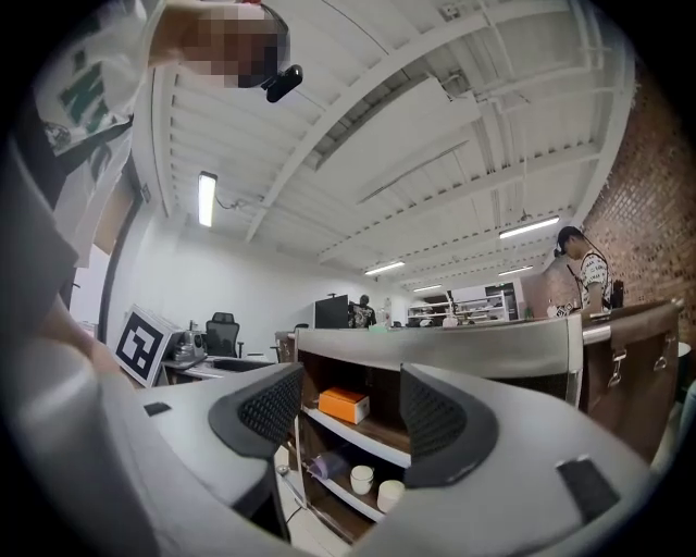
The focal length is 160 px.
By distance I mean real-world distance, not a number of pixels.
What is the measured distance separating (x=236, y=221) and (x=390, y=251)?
3549 millimetres

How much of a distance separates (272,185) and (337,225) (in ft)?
4.465

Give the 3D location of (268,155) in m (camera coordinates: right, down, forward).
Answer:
(-0.948, -1.445, 1.538)

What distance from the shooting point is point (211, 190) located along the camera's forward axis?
141.8cm

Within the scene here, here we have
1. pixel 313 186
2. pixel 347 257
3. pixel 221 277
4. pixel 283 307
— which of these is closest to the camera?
pixel 313 186

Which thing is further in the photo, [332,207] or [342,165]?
[332,207]

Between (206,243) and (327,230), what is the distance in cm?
252.3

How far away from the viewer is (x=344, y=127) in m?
1.299

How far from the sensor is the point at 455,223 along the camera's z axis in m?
2.824

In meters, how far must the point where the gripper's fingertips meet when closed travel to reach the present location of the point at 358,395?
0.530

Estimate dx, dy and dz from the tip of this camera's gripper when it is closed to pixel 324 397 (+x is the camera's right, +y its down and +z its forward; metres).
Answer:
(-0.080, 0.365, 0.396)

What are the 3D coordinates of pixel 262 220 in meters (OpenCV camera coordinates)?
(-1.595, -1.077, 2.731)

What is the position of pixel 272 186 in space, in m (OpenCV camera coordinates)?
(-1.045, -1.253, 1.946)

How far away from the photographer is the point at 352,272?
16.753ft

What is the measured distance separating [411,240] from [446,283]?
2561 millimetres

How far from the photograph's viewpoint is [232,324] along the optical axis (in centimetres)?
226.0

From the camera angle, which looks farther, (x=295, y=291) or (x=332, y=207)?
(x=295, y=291)

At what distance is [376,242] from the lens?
3647 millimetres

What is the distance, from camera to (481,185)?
1.714 m

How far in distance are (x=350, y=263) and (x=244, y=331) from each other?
3.215 m

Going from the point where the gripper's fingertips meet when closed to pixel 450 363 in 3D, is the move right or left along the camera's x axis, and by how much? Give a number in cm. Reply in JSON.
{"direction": "right", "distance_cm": 16.8}

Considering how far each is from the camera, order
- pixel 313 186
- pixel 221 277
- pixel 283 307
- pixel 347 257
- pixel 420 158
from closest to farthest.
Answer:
pixel 420 158 → pixel 313 186 → pixel 221 277 → pixel 283 307 → pixel 347 257

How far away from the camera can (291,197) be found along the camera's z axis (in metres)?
2.252

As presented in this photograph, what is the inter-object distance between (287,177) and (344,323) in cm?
266.6

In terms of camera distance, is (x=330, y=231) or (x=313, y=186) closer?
(x=313, y=186)

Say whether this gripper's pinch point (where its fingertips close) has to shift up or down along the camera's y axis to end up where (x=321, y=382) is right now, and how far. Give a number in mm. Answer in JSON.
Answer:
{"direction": "down", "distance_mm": 392}

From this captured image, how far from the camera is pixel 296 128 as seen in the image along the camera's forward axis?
1281 mm
